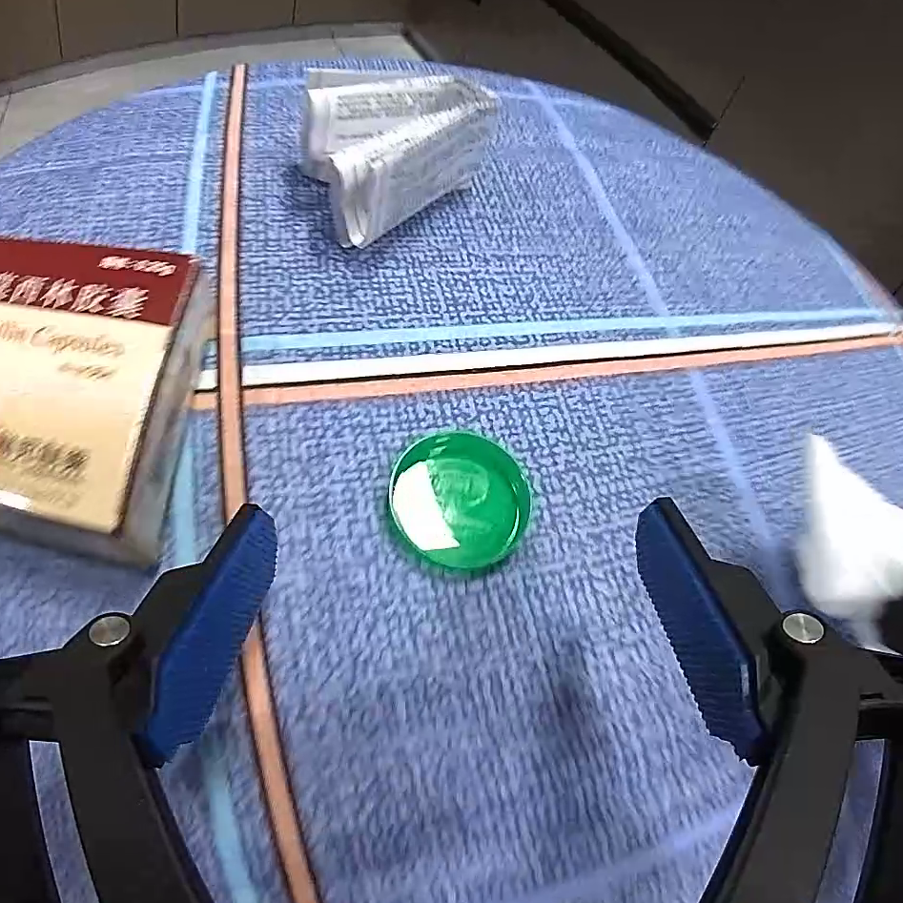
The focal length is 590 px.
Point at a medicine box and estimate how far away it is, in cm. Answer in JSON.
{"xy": [19, 384], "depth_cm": 10.8}
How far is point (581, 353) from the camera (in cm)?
19.5
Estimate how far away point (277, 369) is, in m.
0.17
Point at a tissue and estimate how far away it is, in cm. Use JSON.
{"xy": [863, 551], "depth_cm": 11.3}
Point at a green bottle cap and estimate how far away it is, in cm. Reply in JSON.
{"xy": [460, 501], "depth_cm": 15.4}
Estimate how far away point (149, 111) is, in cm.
21.8
